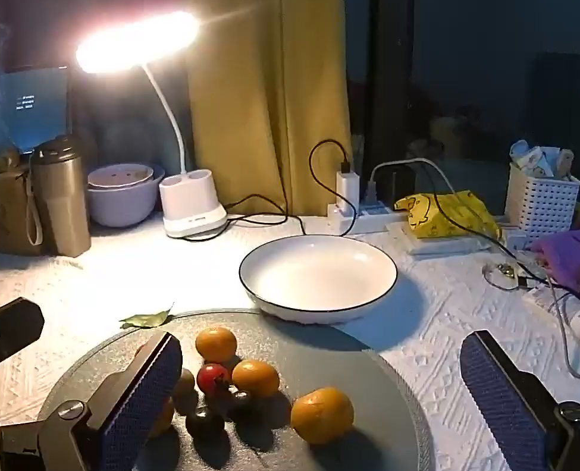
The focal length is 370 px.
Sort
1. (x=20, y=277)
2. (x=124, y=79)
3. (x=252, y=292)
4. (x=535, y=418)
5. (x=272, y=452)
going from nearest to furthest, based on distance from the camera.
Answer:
(x=535, y=418), (x=272, y=452), (x=252, y=292), (x=20, y=277), (x=124, y=79)

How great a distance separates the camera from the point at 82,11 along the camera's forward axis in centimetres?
48.6

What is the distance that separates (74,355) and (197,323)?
0.447 ft

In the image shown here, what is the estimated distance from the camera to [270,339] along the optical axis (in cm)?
33.8

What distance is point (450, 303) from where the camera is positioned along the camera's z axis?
1.237ft

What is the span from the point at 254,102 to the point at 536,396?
52.4 cm

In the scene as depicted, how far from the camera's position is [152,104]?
595 mm

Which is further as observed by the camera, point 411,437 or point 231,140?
point 231,140

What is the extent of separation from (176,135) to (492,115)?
573 mm

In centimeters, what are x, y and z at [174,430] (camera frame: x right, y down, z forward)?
(-8.9, 14.6, 23.9)

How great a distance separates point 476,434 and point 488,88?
1.968 ft

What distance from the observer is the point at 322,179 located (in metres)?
0.582

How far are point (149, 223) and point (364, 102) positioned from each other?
41.9 cm

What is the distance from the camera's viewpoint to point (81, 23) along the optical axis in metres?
0.498

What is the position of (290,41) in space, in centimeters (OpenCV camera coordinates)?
(-0.4, -28.1, 48.2)

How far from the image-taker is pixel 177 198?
0.563m

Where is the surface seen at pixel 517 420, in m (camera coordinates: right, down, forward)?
(0.053, 0.045, 0.067)

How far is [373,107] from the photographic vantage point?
579 mm

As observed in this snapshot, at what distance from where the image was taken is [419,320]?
35.6 centimetres

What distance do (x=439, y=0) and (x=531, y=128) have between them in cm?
32.3

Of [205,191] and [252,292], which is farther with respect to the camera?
[205,191]

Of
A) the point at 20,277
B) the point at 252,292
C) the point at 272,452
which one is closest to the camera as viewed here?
the point at 272,452

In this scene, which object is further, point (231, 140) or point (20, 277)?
point (231, 140)
